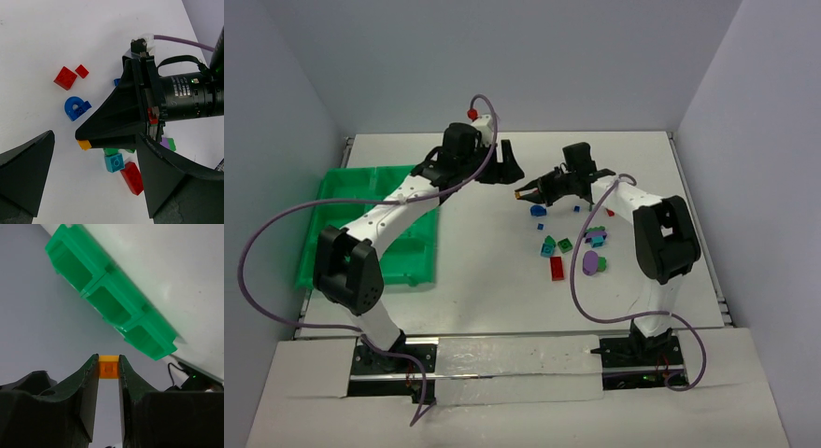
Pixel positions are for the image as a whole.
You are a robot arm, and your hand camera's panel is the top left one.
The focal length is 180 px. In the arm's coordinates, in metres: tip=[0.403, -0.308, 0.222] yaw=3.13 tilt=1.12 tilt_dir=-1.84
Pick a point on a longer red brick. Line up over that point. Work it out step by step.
Longer red brick: at (132, 177)
Where the gripper would land: (45, 139)
Error right in the picture: about 0.181 m
Error up in the picture: about -0.076 m
Picture right, in the arm's axes = (cos(yaw), sin(yaw)) = (cos(3.13), sin(3.13)) = (-1.000, 0.012)
Picture up, in the arm's axes = (-sin(yaw), cos(yaw)) = (-0.012, -1.000)
Move = error right * picture right + error up * picture up = 0.181 * (-1.000, 0.012) + (-0.076) * (-0.012, -1.000) = (-0.180, 0.078) m
Goal = tip + move = (0.403, -0.308) + (-0.180, 0.078) = (0.223, -0.230) m
Distance to move = sqrt((-0.180)^2 + 0.078^2) = 0.196 m
Already lined up (within 0.02 m)? 0.196 >= 0.02, so no
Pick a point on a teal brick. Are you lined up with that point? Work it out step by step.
Teal brick: at (114, 162)
Where the gripper would land: (45, 139)
Error right in the picture: about 0.135 m
Error up in the picture: about -0.043 m
Picture right, in the arm's axes = (cos(yaw), sin(yaw)) = (cos(3.13), sin(3.13)) = (-1.000, 0.012)
Picture up, in the arm's axes = (-sin(yaw), cos(yaw)) = (-0.012, -1.000)
Move = error right * picture right + error up * picture up = 0.135 * (-1.000, 0.012) + (-0.043) * (-0.012, -1.000) = (-0.134, 0.045) m
Goal = tip + move = (0.403, -0.308) + (-0.134, 0.045) = (0.269, -0.263) m
Distance to move = sqrt((-0.134)^2 + 0.045^2) = 0.141 m
Lined up (within 0.02 m)? 0.141 >= 0.02, so no
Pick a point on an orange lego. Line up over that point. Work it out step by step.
Orange lego: at (84, 144)
Where the gripper would land: (45, 139)
Error right in the picture: about 0.018 m
Error up in the picture: about -0.009 m
Picture right, in the arm's axes = (cos(yaw), sin(yaw)) = (cos(3.13), sin(3.13)) = (-1.000, 0.012)
Picture up, in the arm's axes = (-sin(yaw), cos(yaw)) = (-0.012, -1.000)
Move = error right * picture right + error up * picture up = 0.018 * (-1.000, 0.012) + (-0.009) * (-0.012, -1.000) = (-0.018, 0.009) m
Goal = tip + move = (0.403, -0.308) + (-0.018, 0.009) = (0.385, -0.299) m
Distance to move = sqrt((-0.018)^2 + 0.009^2) = 0.02012 m
Already lined up (within 0.02 m)? 0.02012 >= 0.02, so no
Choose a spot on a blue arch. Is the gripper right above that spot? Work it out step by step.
Blue arch: at (76, 107)
Where the gripper would land: (45, 139)
Error right in the picture: about 0.053 m
Error up in the picture: about 0.063 m
Picture right, in the arm's axes = (cos(yaw), sin(yaw)) = (cos(3.13), sin(3.13)) = (-1.000, 0.012)
Picture up, in the arm's axes = (-sin(yaw), cos(yaw)) = (-0.012, -1.000)
Move = error right * picture right + error up * picture up = 0.053 * (-1.000, 0.012) + 0.063 * (-0.012, -1.000) = (-0.054, -0.062) m
Goal = tip + move = (0.403, -0.308) + (-0.054, -0.062) = (0.349, -0.370) m
Distance to move = sqrt((-0.054)^2 + (-0.062)^2) = 0.082 m
Lined up (within 0.02 m)? 0.082 >= 0.02, so no
